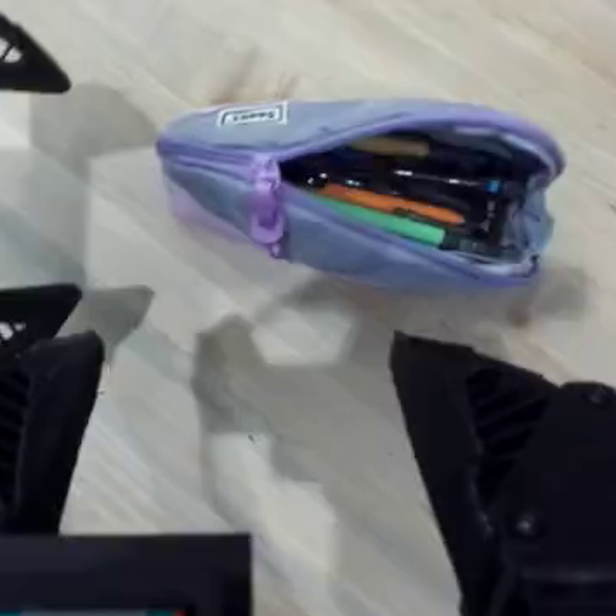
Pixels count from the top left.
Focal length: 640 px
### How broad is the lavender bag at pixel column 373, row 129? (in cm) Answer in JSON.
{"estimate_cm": 8.6}

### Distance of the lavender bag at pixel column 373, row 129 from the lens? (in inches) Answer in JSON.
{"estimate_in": 11.6}

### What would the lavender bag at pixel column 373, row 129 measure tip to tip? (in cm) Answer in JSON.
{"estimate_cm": 18.9}

